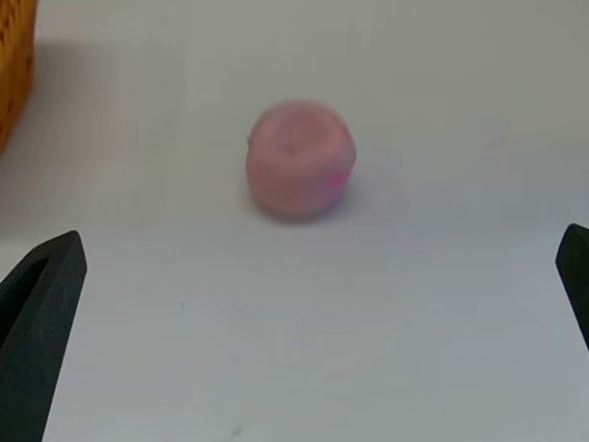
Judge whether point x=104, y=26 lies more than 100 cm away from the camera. No.
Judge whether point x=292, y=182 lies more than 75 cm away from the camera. No.
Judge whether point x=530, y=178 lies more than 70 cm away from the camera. No.
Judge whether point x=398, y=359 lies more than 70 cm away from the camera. No.
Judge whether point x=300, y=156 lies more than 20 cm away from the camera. Yes.
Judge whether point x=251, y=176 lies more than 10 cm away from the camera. Yes.
